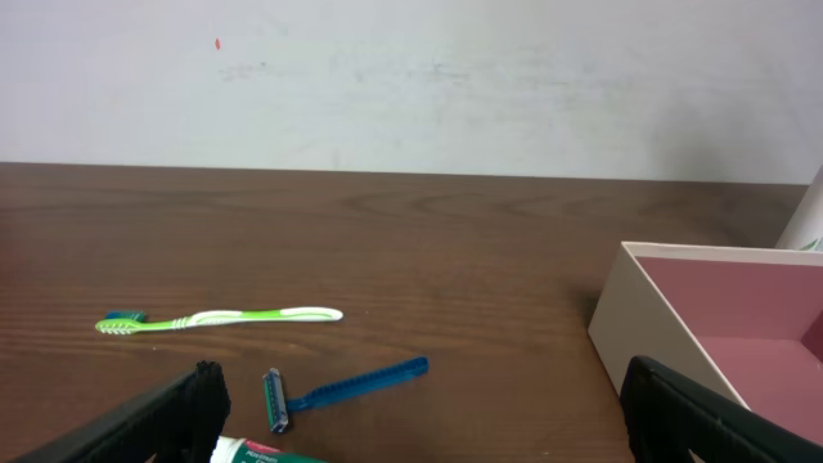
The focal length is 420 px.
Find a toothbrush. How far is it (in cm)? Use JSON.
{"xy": [124, 322], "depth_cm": 33.0}
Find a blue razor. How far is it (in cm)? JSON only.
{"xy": [338, 391], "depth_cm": 28.5}
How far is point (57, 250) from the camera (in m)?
0.41
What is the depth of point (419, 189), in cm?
57.8
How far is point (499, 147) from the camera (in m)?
0.61
